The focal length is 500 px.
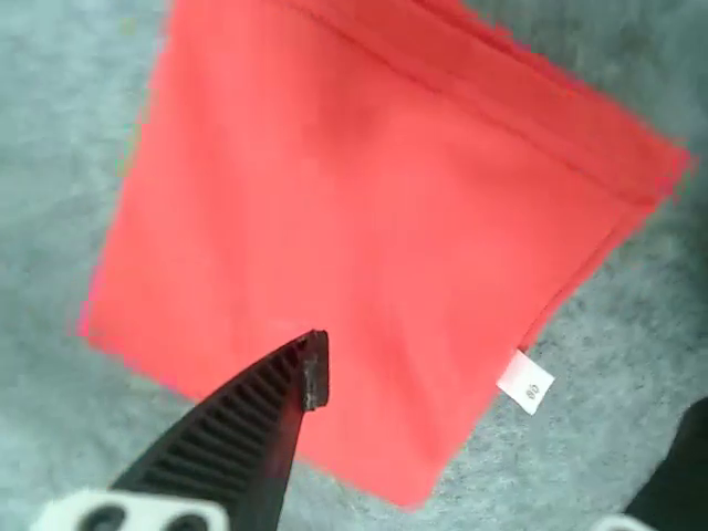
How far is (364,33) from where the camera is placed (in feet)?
0.525

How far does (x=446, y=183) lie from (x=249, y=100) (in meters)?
0.074

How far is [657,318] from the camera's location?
191mm

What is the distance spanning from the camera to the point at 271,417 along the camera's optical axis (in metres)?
0.101

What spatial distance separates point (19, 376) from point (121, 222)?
9.2cm

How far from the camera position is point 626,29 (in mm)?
155

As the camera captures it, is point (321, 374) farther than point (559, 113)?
No

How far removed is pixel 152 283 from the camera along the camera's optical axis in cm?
19.8

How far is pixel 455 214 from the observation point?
181 mm

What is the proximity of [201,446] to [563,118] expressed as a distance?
14.6 cm

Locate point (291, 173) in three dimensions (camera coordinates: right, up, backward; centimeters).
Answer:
(-2.7, 3.3, -17.9)

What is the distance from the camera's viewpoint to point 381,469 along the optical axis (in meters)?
0.227

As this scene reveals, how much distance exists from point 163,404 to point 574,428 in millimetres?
178

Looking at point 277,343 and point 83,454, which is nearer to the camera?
point 277,343

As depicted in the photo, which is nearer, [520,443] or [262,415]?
[262,415]

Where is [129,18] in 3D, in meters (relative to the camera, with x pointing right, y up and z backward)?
(-0.077, 0.081, -0.164)

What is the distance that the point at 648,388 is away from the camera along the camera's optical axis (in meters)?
0.203

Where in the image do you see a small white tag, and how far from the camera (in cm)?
[527,383], 20.5 cm
